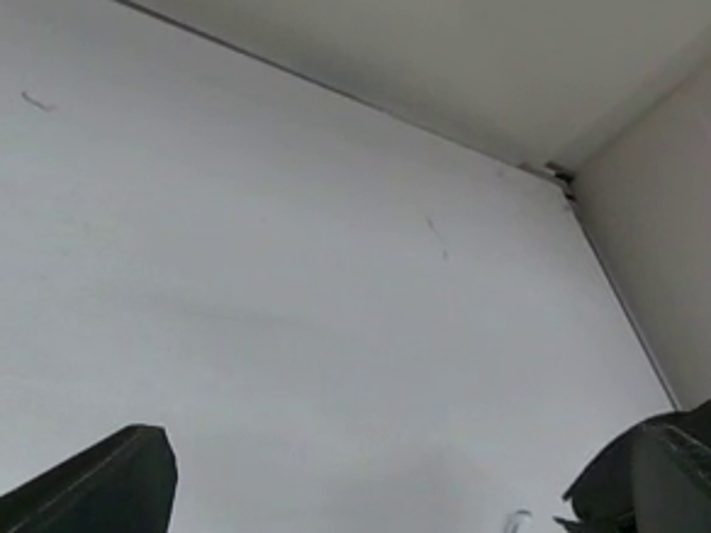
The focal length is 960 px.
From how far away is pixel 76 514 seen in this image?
4.37 inches

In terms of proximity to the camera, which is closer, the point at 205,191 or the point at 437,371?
the point at 205,191

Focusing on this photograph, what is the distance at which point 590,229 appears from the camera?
1014mm

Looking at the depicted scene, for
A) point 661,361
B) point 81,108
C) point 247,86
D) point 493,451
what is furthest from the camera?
point 661,361

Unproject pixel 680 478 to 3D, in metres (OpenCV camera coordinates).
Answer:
(0.041, 0.027, 0.116)

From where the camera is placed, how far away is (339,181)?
2.279 feet

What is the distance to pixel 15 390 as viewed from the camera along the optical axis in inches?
16.20

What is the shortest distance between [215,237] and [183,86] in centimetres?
12.7

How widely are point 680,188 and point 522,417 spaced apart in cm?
41.3

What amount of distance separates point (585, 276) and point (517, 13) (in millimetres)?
249

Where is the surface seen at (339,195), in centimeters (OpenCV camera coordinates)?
(-1.0, -4.9, 68.2)

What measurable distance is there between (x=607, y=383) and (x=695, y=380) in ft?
0.606

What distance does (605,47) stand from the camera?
87.6cm

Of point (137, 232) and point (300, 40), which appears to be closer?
point (137, 232)

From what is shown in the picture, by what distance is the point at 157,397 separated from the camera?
45.8 cm

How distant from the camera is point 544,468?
0.640 metres

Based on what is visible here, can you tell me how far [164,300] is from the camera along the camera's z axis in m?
0.502

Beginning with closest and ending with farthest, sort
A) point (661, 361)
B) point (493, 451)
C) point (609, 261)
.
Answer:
point (493, 451), point (661, 361), point (609, 261)

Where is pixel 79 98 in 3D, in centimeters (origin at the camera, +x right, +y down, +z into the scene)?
(-15.4, -9.3, 55.8)

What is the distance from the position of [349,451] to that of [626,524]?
0.722 feet

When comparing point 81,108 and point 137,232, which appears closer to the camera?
point 137,232

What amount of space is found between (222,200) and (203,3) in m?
0.195

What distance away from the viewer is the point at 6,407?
0.403 m
